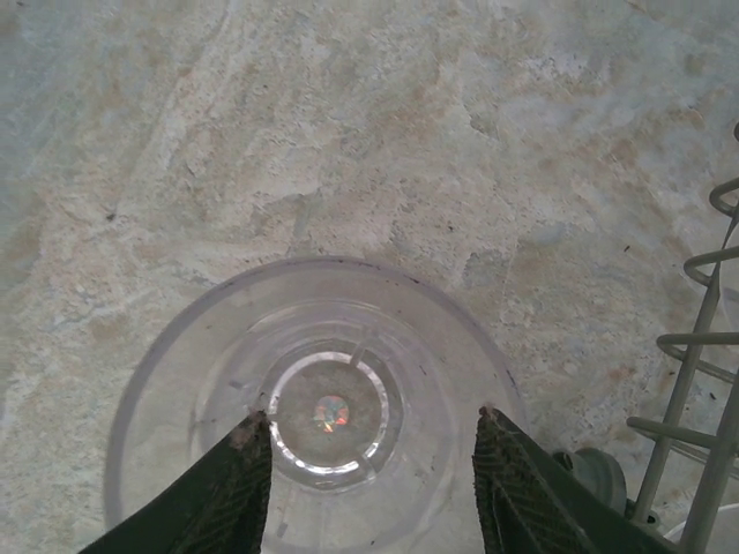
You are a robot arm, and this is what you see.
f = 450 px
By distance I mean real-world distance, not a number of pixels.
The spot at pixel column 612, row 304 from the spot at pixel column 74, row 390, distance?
roughly 8.6 in
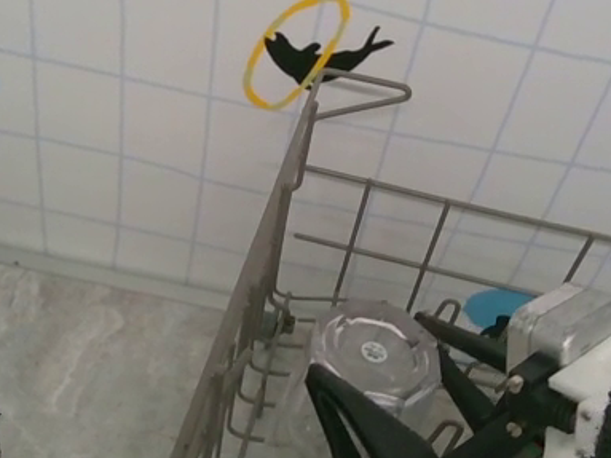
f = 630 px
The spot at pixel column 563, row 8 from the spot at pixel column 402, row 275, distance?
roughly 10.3 in
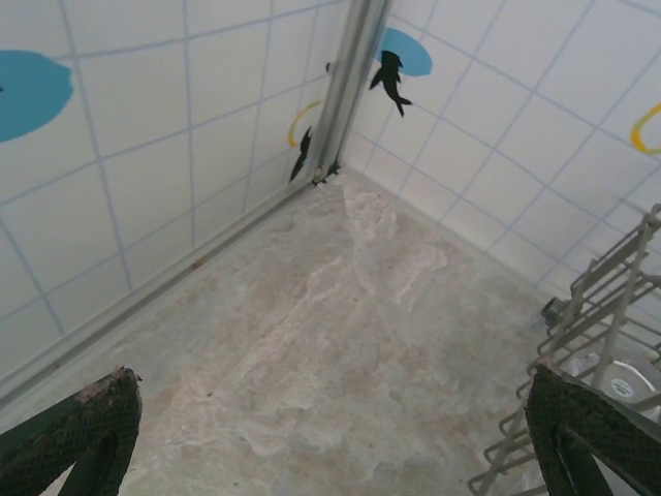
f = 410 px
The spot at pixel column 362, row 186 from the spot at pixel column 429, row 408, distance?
roughly 11.8 in
